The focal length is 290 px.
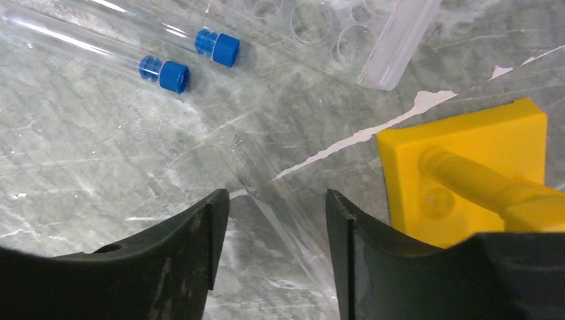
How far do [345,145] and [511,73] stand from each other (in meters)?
0.089

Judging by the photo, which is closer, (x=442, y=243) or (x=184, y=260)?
(x=184, y=260)

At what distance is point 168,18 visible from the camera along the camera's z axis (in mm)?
129

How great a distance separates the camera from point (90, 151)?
0.472ft

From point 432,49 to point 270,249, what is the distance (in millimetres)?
133

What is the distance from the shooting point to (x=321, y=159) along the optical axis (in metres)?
0.150

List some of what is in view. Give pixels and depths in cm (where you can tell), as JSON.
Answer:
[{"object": "yellow stand", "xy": [460, 167], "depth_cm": 11.4}, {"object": "clear tube", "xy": [263, 193]}]

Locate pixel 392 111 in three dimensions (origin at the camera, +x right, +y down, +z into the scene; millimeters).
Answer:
(53, -24, 144)

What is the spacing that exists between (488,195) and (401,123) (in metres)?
0.062

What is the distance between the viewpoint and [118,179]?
149 mm

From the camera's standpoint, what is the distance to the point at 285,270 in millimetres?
167

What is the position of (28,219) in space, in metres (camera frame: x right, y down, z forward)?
(-0.138, 0.032, 0.152)

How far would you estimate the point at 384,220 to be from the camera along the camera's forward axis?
16.1 centimetres

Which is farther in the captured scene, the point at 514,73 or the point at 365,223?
the point at 514,73

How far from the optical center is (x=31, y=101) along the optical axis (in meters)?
0.136

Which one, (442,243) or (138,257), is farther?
(442,243)

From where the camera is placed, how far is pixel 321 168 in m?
0.151

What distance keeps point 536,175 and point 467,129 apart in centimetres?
4.4
